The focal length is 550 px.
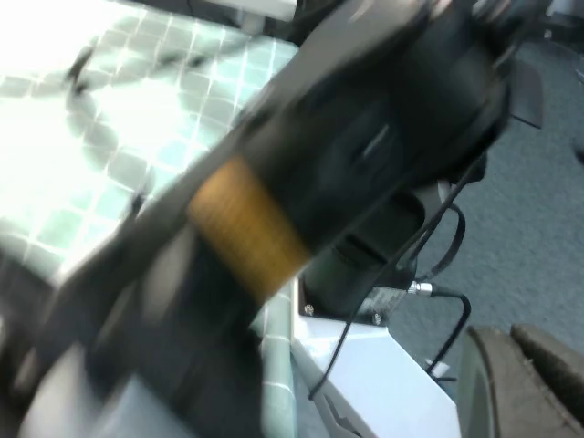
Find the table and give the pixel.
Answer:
[100,137]

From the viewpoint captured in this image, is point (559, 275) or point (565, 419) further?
point (559, 275)

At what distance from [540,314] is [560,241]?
0.351 meters

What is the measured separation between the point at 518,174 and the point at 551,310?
58.2cm

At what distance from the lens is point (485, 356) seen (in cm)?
9.9

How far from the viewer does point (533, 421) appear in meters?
0.079

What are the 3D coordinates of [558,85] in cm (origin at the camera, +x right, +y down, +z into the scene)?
(118.6, -62.4, 250.6)

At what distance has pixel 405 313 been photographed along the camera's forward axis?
4.674ft

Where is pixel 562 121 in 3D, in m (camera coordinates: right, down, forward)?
(1.109, -0.425, 2.313)

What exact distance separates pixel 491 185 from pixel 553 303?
0.467 m

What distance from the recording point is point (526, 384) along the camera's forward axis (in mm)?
89

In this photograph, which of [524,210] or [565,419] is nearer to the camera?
[565,419]

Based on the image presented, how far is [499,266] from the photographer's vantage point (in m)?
1.633

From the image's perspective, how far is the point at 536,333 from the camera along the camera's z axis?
0.108m

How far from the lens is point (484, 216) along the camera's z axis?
1766mm

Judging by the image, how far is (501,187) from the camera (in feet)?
6.215
